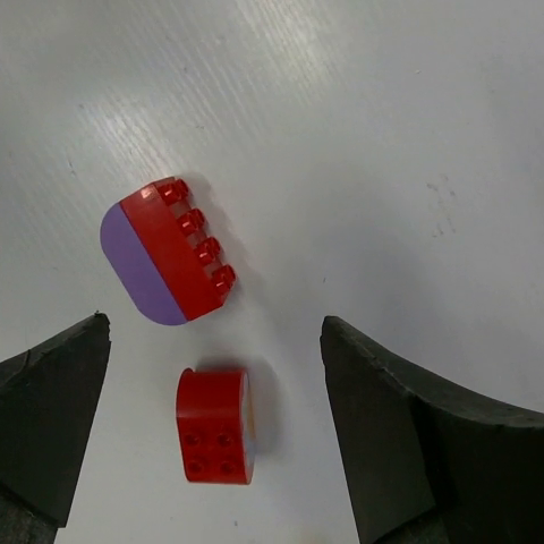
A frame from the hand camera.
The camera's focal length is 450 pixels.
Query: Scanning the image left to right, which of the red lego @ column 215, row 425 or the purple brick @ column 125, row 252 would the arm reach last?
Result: the red lego
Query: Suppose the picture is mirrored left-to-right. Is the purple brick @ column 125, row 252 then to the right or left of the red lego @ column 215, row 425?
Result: right
